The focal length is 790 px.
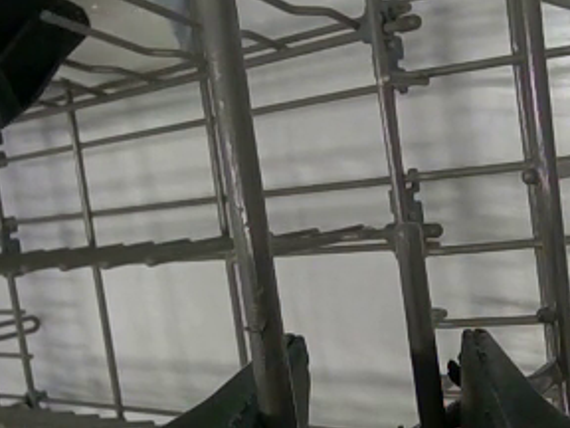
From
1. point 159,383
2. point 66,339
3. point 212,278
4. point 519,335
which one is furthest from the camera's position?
point 66,339

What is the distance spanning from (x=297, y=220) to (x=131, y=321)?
152 mm

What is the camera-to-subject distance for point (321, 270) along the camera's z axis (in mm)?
374

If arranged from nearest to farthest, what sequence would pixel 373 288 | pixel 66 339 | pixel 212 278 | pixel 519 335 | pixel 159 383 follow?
1. pixel 519 335
2. pixel 373 288
3. pixel 212 278
4. pixel 159 383
5. pixel 66 339

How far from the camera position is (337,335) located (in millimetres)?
374

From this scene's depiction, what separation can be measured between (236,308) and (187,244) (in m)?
0.042

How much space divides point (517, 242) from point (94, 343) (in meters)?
0.304

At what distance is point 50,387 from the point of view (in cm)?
54.8

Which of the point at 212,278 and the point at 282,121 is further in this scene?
the point at 212,278

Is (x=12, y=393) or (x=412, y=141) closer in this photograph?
(x=412, y=141)

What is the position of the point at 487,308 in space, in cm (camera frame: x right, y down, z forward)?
(8.3, 3.9, 31.3)

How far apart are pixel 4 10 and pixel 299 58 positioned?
0.393 ft

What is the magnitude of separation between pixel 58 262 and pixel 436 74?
0.962 feet

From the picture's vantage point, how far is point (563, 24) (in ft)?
0.911

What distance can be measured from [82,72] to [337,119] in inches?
6.54

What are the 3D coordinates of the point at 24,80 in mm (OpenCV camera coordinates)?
(-100, -52, 327)

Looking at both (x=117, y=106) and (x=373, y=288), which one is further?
(x=117, y=106)

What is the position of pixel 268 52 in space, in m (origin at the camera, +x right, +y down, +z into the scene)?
(-0.007, -0.074, 0.368)

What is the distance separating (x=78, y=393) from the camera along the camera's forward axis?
0.527 meters

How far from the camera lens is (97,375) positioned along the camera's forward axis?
0.511 meters

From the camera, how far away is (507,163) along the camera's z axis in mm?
294

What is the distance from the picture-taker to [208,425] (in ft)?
0.322

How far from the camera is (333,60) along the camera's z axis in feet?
1.137
